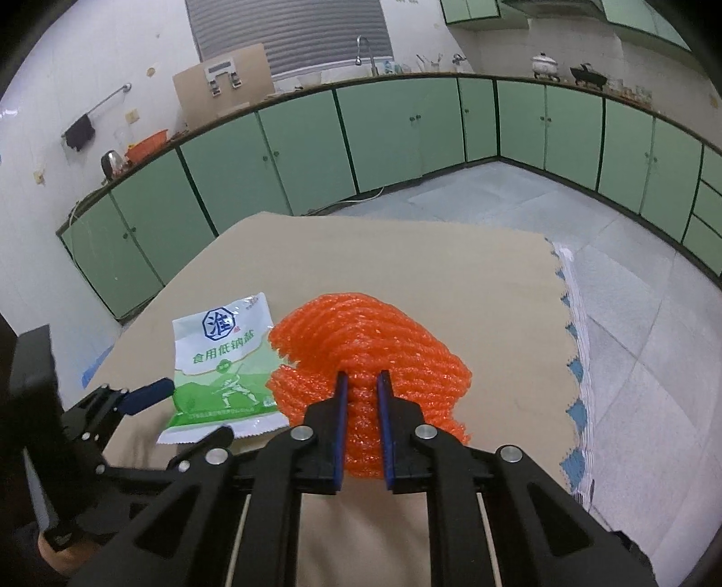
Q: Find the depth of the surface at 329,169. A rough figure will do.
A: Roughly 149 centimetres
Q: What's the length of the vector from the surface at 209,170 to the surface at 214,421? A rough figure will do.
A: Roughly 141 centimetres
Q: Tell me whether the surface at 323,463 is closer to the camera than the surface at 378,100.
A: Yes
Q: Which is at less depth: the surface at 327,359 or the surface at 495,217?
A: The surface at 327,359
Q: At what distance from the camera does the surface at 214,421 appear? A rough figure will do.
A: Roughly 17 centimetres
